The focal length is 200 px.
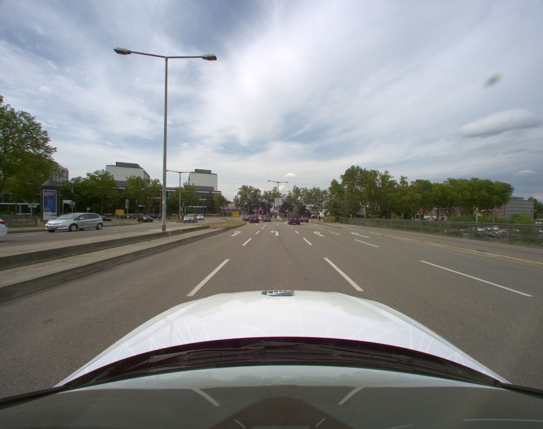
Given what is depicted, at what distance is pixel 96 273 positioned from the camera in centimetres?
526

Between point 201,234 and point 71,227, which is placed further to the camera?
point 71,227

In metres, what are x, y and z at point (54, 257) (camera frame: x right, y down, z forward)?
(-6.21, 1.23, 5.72)

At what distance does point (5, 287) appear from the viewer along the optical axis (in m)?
3.65

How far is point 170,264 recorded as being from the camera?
20.0 feet

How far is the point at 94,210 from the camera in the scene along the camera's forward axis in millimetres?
62406

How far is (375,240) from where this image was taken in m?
12.5

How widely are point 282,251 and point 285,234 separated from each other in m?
6.58

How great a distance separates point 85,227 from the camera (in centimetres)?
1700

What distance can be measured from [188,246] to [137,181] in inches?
2830

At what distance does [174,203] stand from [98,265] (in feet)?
240

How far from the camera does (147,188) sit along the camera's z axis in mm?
69422

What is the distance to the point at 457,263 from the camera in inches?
258

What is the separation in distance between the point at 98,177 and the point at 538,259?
81407 millimetres

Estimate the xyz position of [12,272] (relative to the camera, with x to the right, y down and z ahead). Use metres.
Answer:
(-5.61, 1.25, 4.33)

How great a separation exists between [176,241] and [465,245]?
13.8 metres

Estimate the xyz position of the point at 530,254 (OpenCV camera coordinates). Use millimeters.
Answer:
(9349, 1492, 7451)

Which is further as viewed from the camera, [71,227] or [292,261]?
[71,227]

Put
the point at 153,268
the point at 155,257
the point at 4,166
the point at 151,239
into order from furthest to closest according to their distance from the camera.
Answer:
the point at 4,166 > the point at 151,239 > the point at 155,257 > the point at 153,268

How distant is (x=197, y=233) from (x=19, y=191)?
247ft

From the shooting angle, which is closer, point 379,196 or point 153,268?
point 153,268

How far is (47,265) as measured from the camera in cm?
495

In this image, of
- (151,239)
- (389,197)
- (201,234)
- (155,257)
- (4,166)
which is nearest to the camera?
(155,257)
